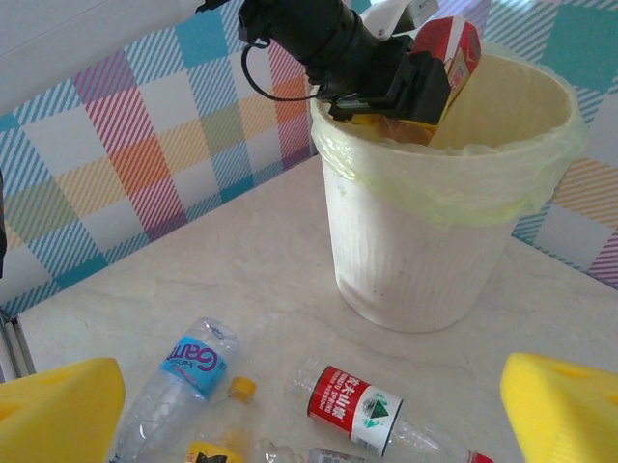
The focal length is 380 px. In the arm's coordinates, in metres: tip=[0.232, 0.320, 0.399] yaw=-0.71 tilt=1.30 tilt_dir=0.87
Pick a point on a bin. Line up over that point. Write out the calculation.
Bin: at (423, 217)
Where the gripper would land: below the image
Offset right in the image ≈ 0.100 m
Offset up in the image ≈ 0.222 m
Image right, in the arm's axes = (cos(yaw), sin(yaw)) = (cos(-0.71), sin(-0.71)) = (0.758, -0.652)
Image up, in the arm's axes = (-sin(yaw), cos(yaw)) = (0.652, 0.758)
Move = offset right · image right + offset up · image up = 0.100 · (0.758, -0.652) + 0.222 · (0.652, 0.758) = (0.221, 0.103) m
Goal = tip + move = (0.232, 0.320) + (0.221, 0.103) = (0.453, 0.423) m
Distance to move = √(0.221² + 0.103²) = 0.244 m
Lined up already (within 0.02 m)? 0.244 ≥ 0.02, so no
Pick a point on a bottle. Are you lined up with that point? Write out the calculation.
Bottle: at (170, 400)
Where the gripper would land: below the image
Offset right in the image ≈ -0.171 m
Offset up in the image ≈ 0.147 m
Image right, in the arm's axes = (cos(yaw), sin(yaw)) = (cos(-0.71), sin(-0.71)) = (0.758, -0.652)
Image up, in the arm's axes = (-sin(yaw), cos(yaw)) = (0.652, 0.758)
Move = offset right · image right + offset up · image up = -0.171 · (0.758, -0.652) + 0.147 · (0.652, 0.758) = (-0.034, 0.223) m
Goal = tip + move = (0.232, 0.320) + (-0.034, 0.223) = (0.198, 0.543) m
Distance to move = √((-0.034)² + 0.223²) = 0.226 m
Lined up (within 0.02 m)? 0.226 ≥ 0.02, so no
